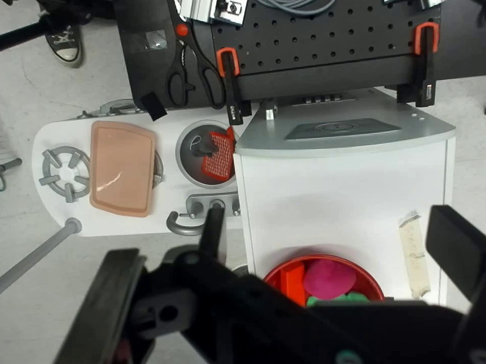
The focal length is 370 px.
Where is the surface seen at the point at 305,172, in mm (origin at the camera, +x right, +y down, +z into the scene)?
(77, -12, 452)

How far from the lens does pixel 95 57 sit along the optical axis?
126.7 cm

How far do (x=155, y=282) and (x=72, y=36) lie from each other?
1.28 metres

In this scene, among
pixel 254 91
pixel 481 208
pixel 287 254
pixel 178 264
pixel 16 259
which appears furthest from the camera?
pixel 16 259

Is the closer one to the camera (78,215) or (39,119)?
(78,215)

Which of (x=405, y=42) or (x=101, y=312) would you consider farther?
(x=405, y=42)

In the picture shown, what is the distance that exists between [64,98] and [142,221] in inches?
26.34

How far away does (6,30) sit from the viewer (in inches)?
50.45

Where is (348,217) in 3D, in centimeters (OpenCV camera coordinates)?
(13.4, 4.5, 46.2)

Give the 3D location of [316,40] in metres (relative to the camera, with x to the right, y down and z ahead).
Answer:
(0.102, -0.195, 0.506)

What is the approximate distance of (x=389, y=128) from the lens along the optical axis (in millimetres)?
451

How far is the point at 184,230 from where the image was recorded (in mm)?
762

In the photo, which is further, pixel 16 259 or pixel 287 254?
pixel 16 259

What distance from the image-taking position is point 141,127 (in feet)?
2.77

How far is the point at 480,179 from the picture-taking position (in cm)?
121.7

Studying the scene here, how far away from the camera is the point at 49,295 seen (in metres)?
1.65

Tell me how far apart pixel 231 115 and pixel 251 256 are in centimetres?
19.7

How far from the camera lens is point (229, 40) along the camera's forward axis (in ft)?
1.70

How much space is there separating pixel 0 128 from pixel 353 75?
137.9 centimetres

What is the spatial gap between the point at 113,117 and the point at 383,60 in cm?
60.8

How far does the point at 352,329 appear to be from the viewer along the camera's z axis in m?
0.08

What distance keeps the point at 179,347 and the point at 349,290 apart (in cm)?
134.4

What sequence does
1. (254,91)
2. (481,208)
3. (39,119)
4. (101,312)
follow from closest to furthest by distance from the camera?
(101,312)
(254,91)
(481,208)
(39,119)
